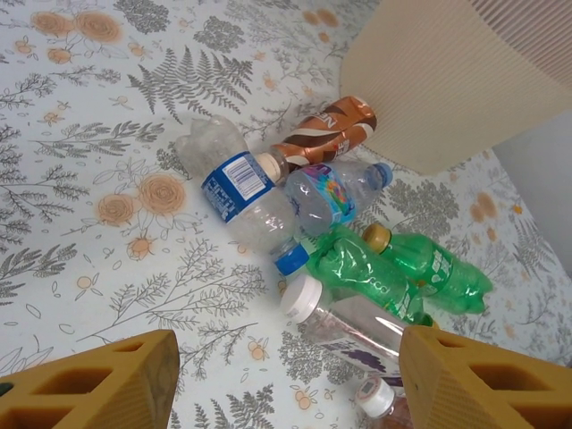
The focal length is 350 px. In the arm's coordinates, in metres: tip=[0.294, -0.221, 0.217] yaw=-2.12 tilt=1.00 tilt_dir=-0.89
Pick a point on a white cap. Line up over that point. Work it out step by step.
White cap: at (302, 298)
Spot straight below the gripper: (159, 377)
Offset right in the image ≈ 0.096 m
Offset up in the image ≈ 0.058 m
Image right, in the arm's axes = (cos(yaw), sin(yaw)) = (cos(-2.12), sin(-2.12)) = (-0.522, -0.853)
Image up, in the arm's axes = (-sin(yaw), cos(yaw)) = (0.853, -0.522)
Move = offset right * image right + offset up * image up = 0.096 * (-0.522, -0.853) + 0.058 * (0.853, -0.522) = (-0.001, -0.112) m
Goal = tip + move = (0.294, -0.221) + (-0.001, -0.112) = (0.293, -0.333) m
Length of the move = sqrt((-0.001)^2 + (-0.112)^2) = 0.112 m
Lined up already (within 0.02 m)? 0.112 >= 0.02, so no
